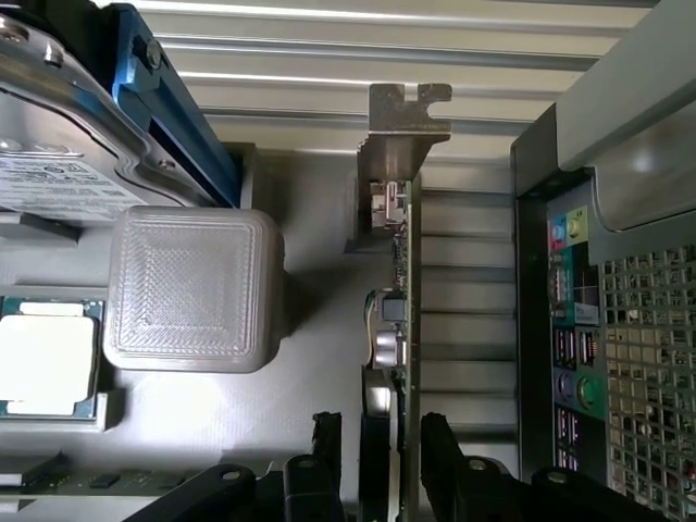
Pick the farther one: pixel 101,231 or the gpu seen at 397,326. Reply in plain English.
I'd go with pixel 101,231.
Pick the farther one: pixel 236,102 or pixel 48,66. Reply in plain English.
I'd go with pixel 236,102.
Pick the farther one: pixel 191,427 or pixel 119,20. Reply in plain English.
I'd go with pixel 191,427.
Pick the farther one: pixel 294,262 or pixel 589,115. Reply in plain English.
I'd go with pixel 294,262.
Measure how far the gpu seen at 397,326 and pixel 236,102 are from each other. Give it in mm. Reply in plain English.
roughly 159 mm
